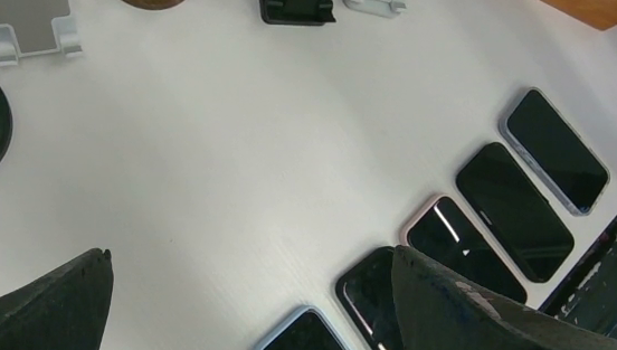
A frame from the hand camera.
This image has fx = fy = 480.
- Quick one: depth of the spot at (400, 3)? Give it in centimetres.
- 52.3 centimetres
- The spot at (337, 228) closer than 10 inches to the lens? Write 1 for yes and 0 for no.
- 0
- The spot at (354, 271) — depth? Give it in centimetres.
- 45.5 centimetres
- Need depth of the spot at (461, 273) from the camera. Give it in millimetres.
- 497 millimetres
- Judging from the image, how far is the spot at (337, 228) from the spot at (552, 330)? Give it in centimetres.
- 37.7 centimetres
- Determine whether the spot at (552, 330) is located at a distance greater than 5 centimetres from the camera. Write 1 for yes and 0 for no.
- 1
